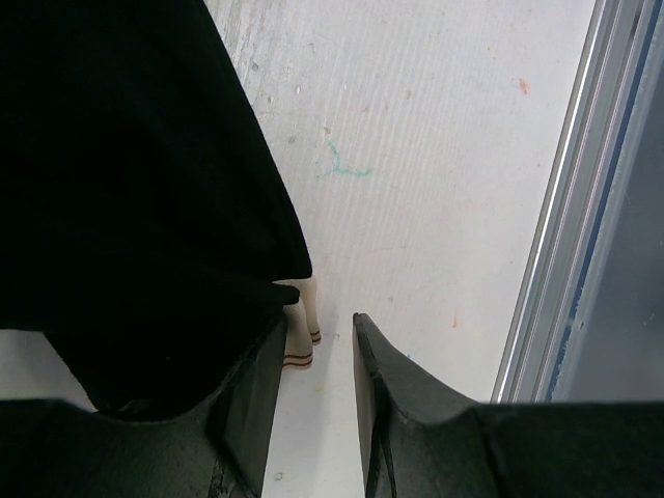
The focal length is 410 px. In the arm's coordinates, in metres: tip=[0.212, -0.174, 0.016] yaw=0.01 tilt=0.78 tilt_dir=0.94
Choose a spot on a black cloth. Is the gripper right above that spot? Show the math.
Black cloth: at (150, 227)
Where the gripper would land: (305, 311)
Error right in the picture: about -0.052 m
Error up in the picture: about 0.038 m
Picture right, in the arm's axes = (cos(yaw), sin(yaw)) = (cos(0.01), sin(0.01)) = (1.000, 0.010)
Picture up, in the arm's axes = (-sin(yaw), cos(yaw)) = (-0.010, 1.000)
Move = error right * picture right + error up * picture up = -0.052 * (1.000, 0.010) + 0.038 * (-0.010, 1.000) = (-0.052, 0.037) m
New position = tip + move = (0.212, -0.174) + (-0.052, 0.037) = (0.160, -0.137) m
Distance to move = sqrt((-0.052)^2 + 0.037^2) = 0.064 m
Lined up (within 0.02 m)? 0.064 >= 0.02, so no
